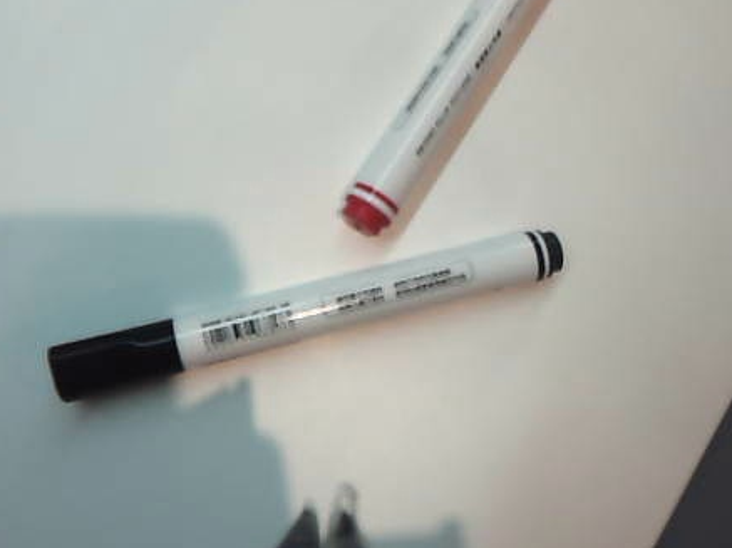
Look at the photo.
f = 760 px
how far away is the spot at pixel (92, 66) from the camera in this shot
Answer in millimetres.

217

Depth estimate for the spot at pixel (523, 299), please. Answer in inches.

9.2

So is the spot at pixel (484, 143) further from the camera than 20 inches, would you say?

No.

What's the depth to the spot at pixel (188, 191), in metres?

0.219

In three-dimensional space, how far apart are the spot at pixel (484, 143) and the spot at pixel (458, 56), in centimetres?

2.9

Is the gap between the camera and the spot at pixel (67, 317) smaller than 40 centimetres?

Yes.

